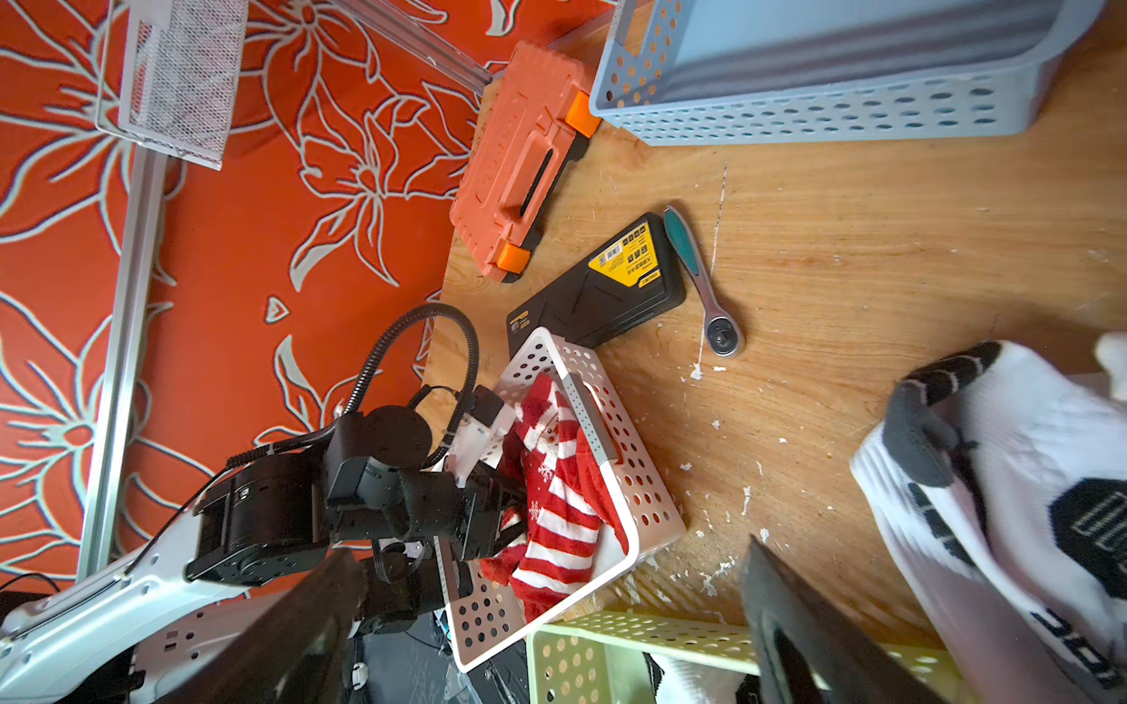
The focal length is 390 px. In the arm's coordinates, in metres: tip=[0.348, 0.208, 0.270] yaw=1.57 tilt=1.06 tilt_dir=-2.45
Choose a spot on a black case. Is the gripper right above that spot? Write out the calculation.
Black case: pixel (584, 306)
Where the gripper would land: (846, 501)
Error right in the picture ~ -0.203 m
Error up in the picture ~ 0.174 m
Picture right, in the arm's axes = (cos(yaw), sin(yaw)) = (cos(1.57), sin(1.57)) = (0.001, 1.000)
Picture up, in the arm's axes = (-sin(yaw), cos(yaw)) = (-1.000, 0.001)
Move = error right * picture right + error up * picture up = -0.203 * (0.001, 1.000) + 0.174 * (-1.000, 0.001) = (-0.174, -0.203) m
New position = tip + move = (0.348, 0.208) + (-0.174, -0.203) = (0.174, 0.005) m
Length of the move = sqrt((-0.174)**2 + (-0.203)**2) = 0.267 m
Lined up (within 0.02 m)? 0.267 >= 0.02, so no
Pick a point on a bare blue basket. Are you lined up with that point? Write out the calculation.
Bare blue basket: pixel (745, 71)
Where the gripper would land: (846, 501)
Error right in the picture ~ -0.016 m
Error up in the picture ~ 0.330 m
Picture right, in the arm's axes = (cos(yaw), sin(yaw)) = (cos(1.57), sin(1.57)) = (0.001, 1.000)
Picture up, in the arm's axes = (-sin(yaw), cos(yaw)) = (-1.000, 0.001)
Move = error right * picture right + error up * picture up = -0.016 * (0.001, 1.000) + 0.330 * (-1.000, 0.001) = (-0.330, -0.016) m
New position = tip + move = (0.348, 0.208) + (-0.330, -0.016) = (0.018, 0.192) m
Length of the move = sqrt((-0.330)**2 + (-0.016)**2) = 0.330 m
Lined up (within 0.02 m)? 0.330 >= 0.02, so no
